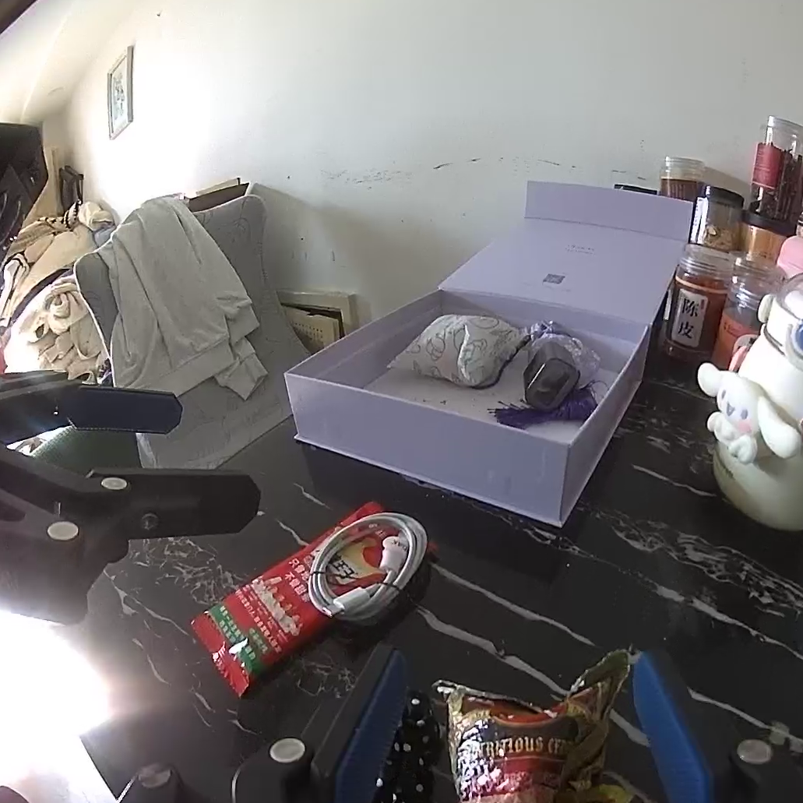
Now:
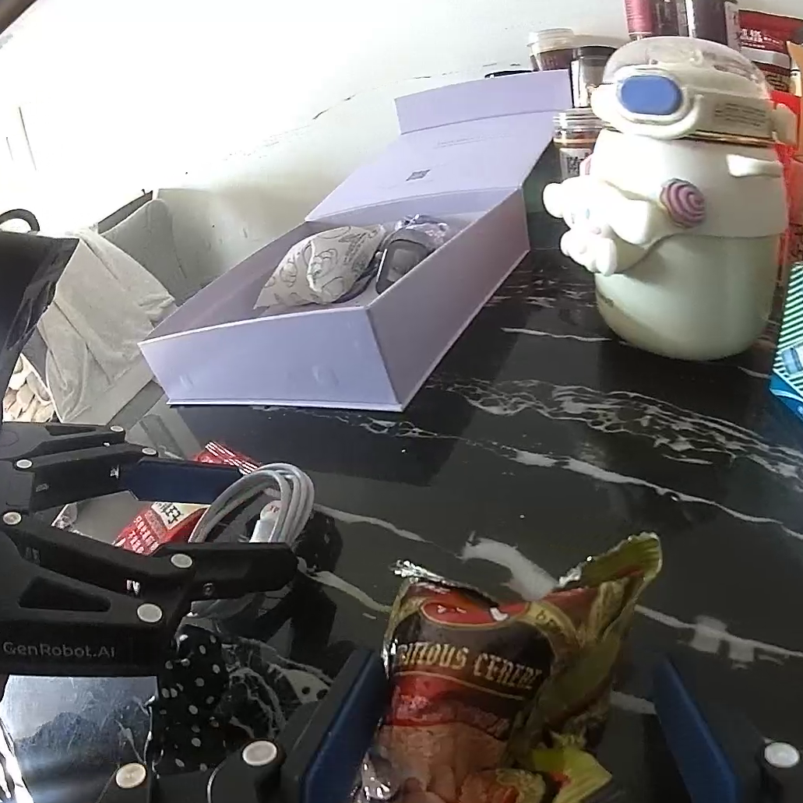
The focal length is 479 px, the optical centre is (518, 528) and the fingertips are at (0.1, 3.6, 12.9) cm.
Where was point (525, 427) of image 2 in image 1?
[660, 565]
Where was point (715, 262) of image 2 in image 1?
out of view
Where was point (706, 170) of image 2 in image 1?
out of view
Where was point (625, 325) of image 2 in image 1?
[736, 493]
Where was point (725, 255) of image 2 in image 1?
out of view
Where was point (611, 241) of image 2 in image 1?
[756, 440]
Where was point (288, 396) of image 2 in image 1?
[451, 483]
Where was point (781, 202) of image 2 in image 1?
out of view
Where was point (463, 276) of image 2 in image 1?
[611, 414]
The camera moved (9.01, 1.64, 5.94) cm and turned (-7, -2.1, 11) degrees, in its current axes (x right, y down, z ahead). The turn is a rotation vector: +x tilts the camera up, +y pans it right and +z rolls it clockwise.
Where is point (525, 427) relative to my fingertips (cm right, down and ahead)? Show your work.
Match in image 1: (660, 565)
Lens distortion: small
Corrected for the turn = (660, 565) rotated by (7, 2.1, -11) degrees = (678, 477)
Parallax in x = 678 - 525 = 153 px
Pixels from centre = 678 - 518 = 160 px
Depth = (focal length * move right - pixels from centre * move ahead) / parallax = (479 * 9.01 - 160 * 5.94) / 153 = (4315.79 - 950.4) / 153 = 3365.39 / 153 = 22.0 cm
Right of the camera = (x - centre x) * depth / focal length = (525 - 518) * 22.0 / 479 = 0.3 cm
Down from the camera = (y - centre y) * depth / focal length = (427 - 528) * 22.0 / 479 = -4.6 cm
From the fingertips = (right, down, depth) - fingertips = (0.3, -4.6, 22.0) - (0.1, 3.6, 12.9) = (0.2, -8.2, 9.1) cm
If I closed now, would that point be between the fingertips? no
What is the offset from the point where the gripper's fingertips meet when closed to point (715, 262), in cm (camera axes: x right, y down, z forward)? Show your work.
Match in image 1: out of view, so can't triangulate
Depth by eye: about 17.2 cm
Right of the camera: about 8.6 cm
Down from the camera: about -11.6 cm
From the fingertips = (right, down, depth) - fingertips = (8.6, -11.6, 17.2) - (0.1, 3.6, 12.9) = (8.5, -15.2, 4.3) cm
If I closed now, would that point be between the fingertips? no
